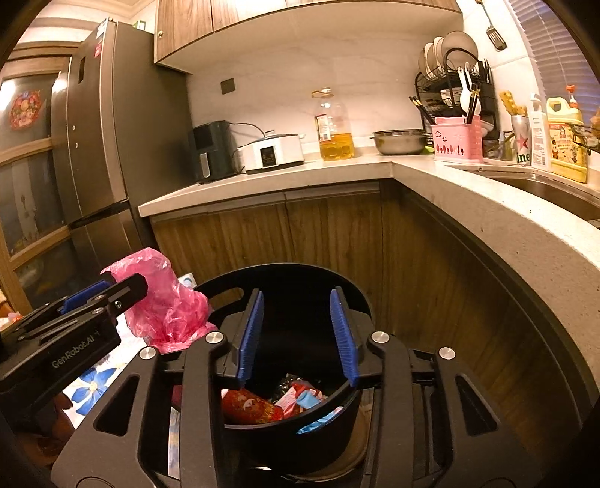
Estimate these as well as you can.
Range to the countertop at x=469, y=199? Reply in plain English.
The countertop at x=469, y=199 is at a depth of 19.8 centimetres.
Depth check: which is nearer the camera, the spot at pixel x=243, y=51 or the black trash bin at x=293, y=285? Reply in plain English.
Comparing the spot at pixel x=243, y=51 and the black trash bin at x=293, y=285, the smaller distance from the camera belongs to the black trash bin at x=293, y=285.
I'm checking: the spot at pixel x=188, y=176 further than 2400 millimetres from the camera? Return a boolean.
false
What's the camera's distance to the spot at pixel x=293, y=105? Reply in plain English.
The spot at pixel x=293, y=105 appears at a camera distance of 106.3 centimetres.
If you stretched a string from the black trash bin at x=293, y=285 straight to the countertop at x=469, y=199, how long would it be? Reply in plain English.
Measured point to point, the black trash bin at x=293, y=285 and the countertop at x=469, y=199 are 24.5 centimetres apart.
